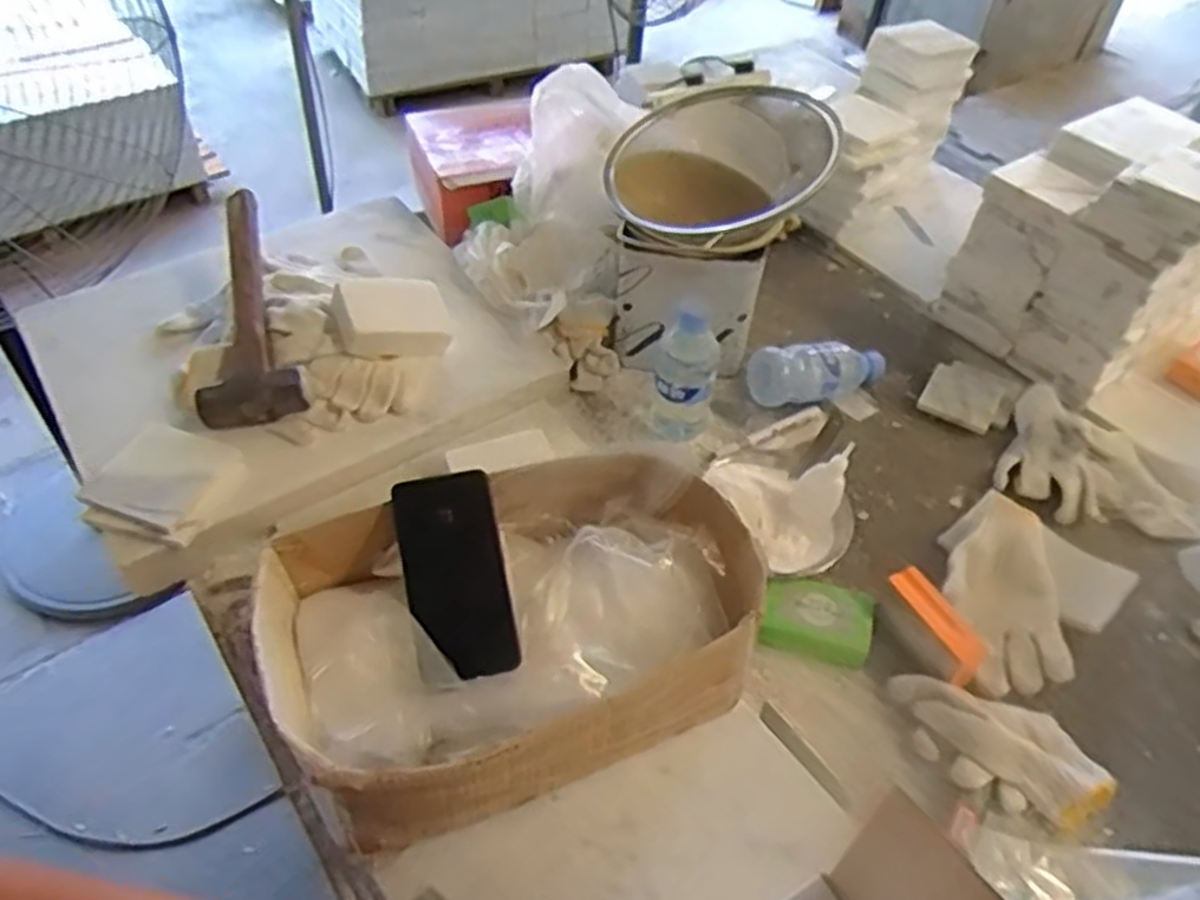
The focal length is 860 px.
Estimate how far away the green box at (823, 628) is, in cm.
75.1
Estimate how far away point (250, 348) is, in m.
0.839
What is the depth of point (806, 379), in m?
0.917
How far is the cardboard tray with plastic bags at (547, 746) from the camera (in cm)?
69.2
